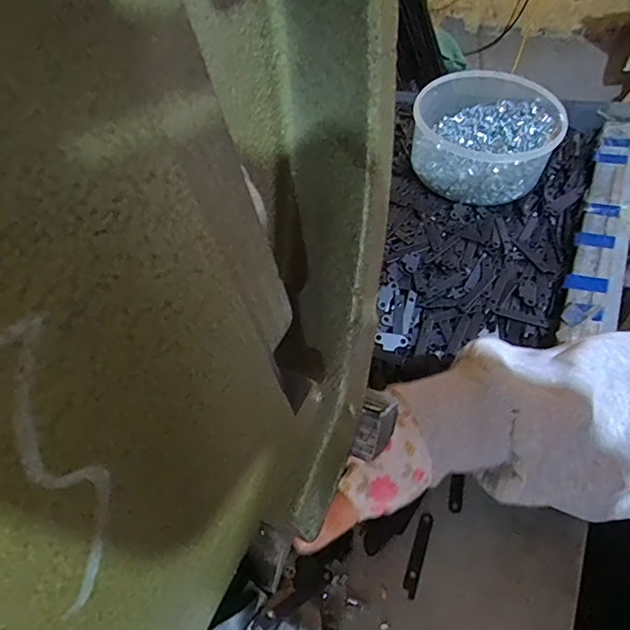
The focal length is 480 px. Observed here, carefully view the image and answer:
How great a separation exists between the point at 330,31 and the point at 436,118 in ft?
1.644

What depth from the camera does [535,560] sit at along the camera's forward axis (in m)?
0.310

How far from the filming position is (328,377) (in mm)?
158

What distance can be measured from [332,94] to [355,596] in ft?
0.998

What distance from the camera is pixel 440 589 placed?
0.309 metres

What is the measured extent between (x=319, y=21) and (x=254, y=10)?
16 millimetres

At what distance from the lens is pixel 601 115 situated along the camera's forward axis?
0.550 metres

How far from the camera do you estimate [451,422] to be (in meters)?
0.269

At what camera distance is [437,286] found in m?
0.441

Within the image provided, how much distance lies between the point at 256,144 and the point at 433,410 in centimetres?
19.4

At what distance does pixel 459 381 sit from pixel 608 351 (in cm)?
10.0

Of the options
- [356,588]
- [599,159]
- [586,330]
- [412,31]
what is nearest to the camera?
[356,588]

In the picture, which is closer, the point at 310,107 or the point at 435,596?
the point at 310,107

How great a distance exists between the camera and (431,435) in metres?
0.266

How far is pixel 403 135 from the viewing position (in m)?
0.590

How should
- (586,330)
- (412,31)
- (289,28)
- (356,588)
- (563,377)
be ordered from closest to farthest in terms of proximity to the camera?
1. (289,28)
2. (563,377)
3. (356,588)
4. (586,330)
5. (412,31)

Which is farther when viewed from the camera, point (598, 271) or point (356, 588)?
point (598, 271)

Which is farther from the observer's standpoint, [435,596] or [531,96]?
[531,96]

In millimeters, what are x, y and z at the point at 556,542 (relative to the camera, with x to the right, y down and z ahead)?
(156, 148, 313)

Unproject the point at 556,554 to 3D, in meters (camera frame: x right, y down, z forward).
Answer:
(0.155, 0.154, 0.309)

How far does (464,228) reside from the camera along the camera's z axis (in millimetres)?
488

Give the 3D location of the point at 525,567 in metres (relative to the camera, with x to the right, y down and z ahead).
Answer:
(0.135, 0.162, 0.310)
